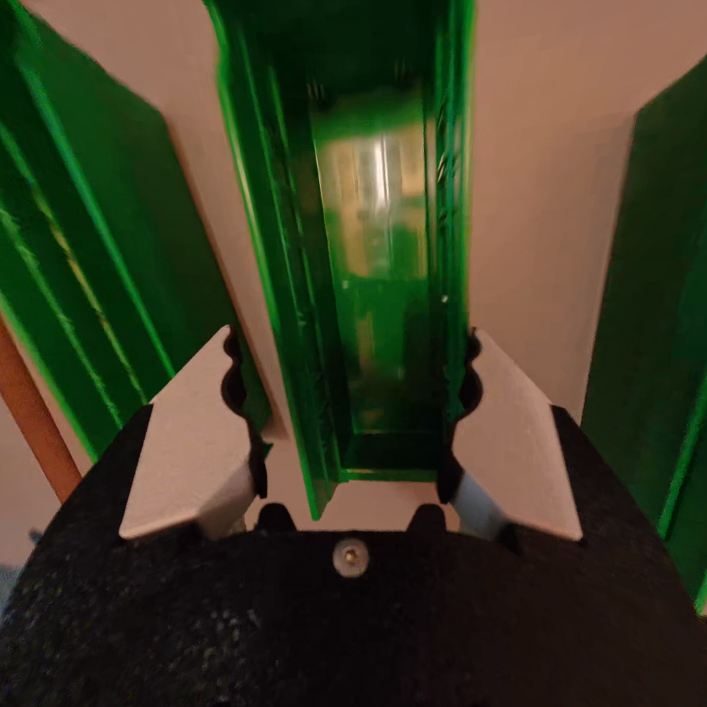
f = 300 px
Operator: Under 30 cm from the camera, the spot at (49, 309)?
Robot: yes
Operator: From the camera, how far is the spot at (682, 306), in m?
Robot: 0.147
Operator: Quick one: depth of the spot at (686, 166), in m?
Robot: 0.143
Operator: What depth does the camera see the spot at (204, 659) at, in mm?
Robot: 40
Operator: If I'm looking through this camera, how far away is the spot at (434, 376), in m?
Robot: 0.252
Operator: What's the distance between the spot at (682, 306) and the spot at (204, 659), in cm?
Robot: 22.1
